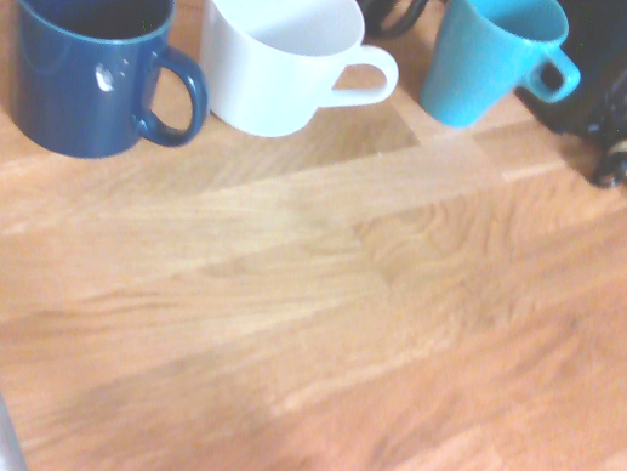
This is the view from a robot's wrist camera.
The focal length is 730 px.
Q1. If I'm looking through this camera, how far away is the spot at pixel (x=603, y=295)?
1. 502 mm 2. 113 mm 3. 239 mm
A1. 1

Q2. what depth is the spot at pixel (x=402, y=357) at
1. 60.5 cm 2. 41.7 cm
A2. 2

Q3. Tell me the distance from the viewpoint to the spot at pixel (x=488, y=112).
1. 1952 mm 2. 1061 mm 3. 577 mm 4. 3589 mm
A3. 3

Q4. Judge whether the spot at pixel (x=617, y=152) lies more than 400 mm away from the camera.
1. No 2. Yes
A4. 2

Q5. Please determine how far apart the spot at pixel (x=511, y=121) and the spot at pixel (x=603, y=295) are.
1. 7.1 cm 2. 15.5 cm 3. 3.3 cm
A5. 2

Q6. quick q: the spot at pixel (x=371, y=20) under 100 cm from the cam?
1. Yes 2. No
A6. 1

